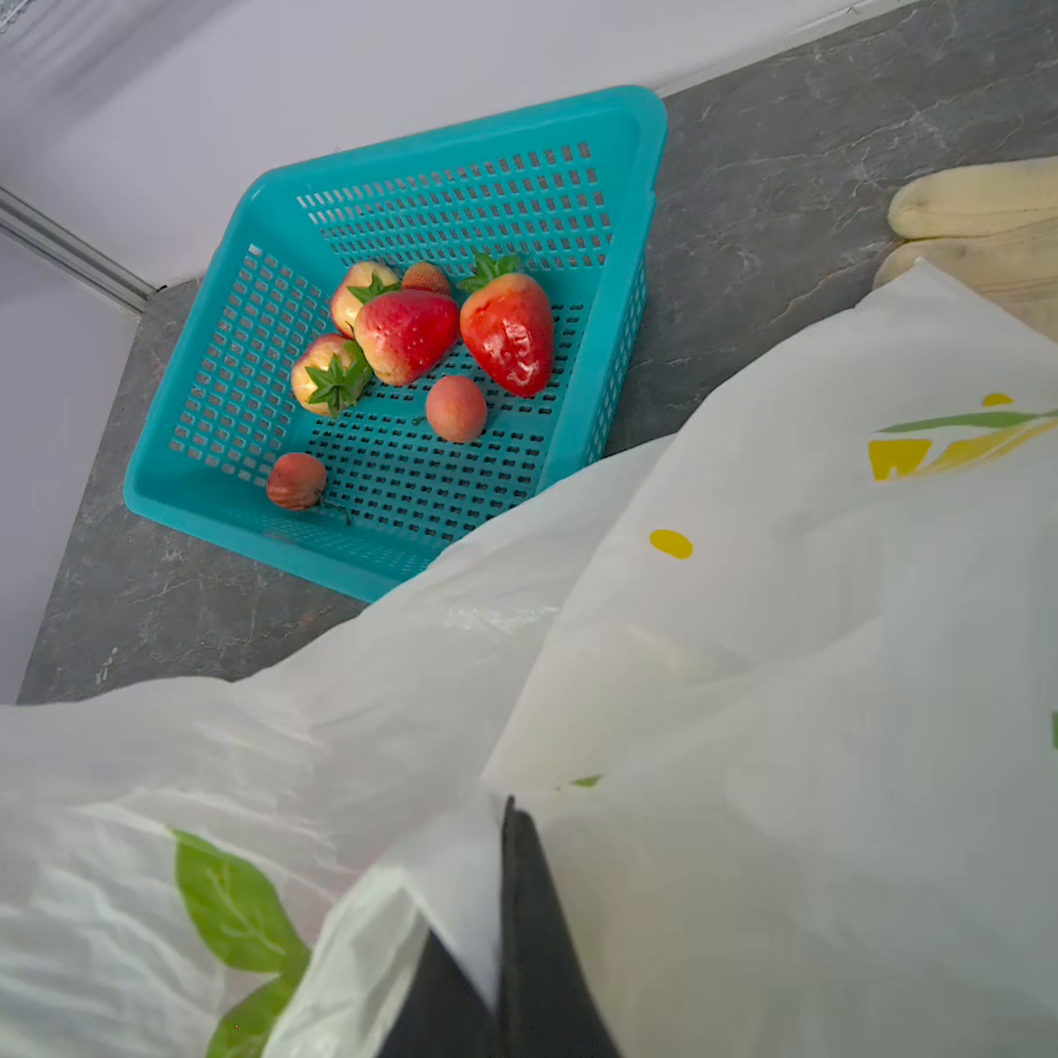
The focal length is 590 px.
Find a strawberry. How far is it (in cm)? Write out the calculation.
Position in the image: (507, 324)
Edges: (507, 257), (507, 390)
Span in pixels = 390 - 257 = 133 px
Physical span: about 8.3 cm
Depth = focal length * physical span / span in pixels = 590 * 8.3 / 133 = 36.8 cm
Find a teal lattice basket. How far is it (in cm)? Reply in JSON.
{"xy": [530, 182], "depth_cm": 35.4}
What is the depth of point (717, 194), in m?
0.38
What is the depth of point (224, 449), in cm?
47.2
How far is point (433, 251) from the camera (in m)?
0.44
